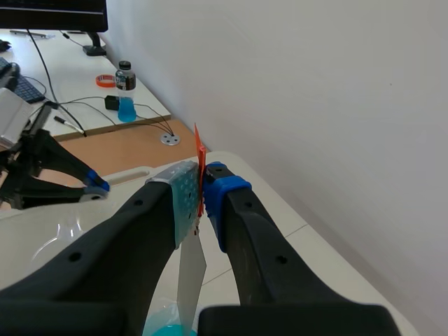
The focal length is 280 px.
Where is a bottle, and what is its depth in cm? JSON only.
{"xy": [124, 76], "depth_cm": 93.1}
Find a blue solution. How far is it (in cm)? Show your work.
Position in the image: (127, 110)
Edge pixels: (127, 97), (127, 122)
Size in the image = 122 − 97 = 25 px
Physical size ≈ 9.2 cm
Depth = focal length × physical size ÷ size in the image = 280 × 9.2 ÷ 25 = 103.0 cm
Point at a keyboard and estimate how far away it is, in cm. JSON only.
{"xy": [25, 90], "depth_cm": 104.4}
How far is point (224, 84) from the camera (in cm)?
85.7
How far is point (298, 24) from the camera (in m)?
0.600
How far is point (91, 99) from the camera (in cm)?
111.2
